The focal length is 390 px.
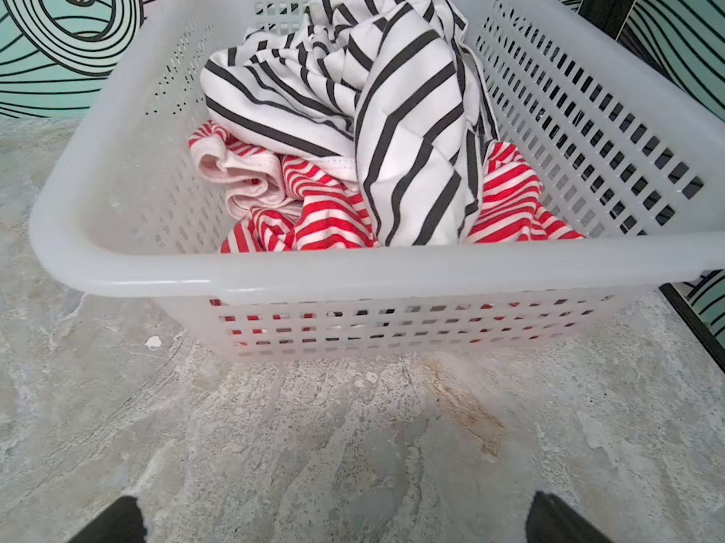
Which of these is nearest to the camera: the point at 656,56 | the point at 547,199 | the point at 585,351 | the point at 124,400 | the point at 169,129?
the point at 124,400

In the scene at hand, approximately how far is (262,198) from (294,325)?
9.4cm

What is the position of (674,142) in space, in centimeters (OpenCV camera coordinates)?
(13.7, -5.3, 19.4)

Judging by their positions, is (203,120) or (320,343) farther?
(203,120)

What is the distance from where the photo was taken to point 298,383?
201 millimetres

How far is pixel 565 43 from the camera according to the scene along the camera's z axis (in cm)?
26.7

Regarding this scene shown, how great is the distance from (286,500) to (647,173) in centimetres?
22.1

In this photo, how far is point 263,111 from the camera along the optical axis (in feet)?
0.716

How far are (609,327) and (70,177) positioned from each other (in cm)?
28.8

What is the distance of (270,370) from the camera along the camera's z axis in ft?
0.667

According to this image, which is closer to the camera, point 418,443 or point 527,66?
point 418,443

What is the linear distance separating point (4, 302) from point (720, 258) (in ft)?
1.096

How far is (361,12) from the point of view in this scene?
267 mm

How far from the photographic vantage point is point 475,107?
0.232 meters

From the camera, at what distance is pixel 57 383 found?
0.183m

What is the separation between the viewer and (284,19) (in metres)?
0.348

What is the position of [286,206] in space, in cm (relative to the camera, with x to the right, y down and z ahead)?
(-4.6, -3.6, 23.1)

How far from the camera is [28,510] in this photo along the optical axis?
0.479ft

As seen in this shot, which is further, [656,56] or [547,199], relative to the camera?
[656,56]

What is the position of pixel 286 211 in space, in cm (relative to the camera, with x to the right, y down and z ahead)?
(-4.5, -3.2, 22.9)

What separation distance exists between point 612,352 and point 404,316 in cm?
14.2

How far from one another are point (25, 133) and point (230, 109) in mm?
259

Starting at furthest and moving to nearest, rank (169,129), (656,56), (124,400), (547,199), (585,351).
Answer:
(656,56) → (547,199) → (585,351) → (169,129) → (124,400)
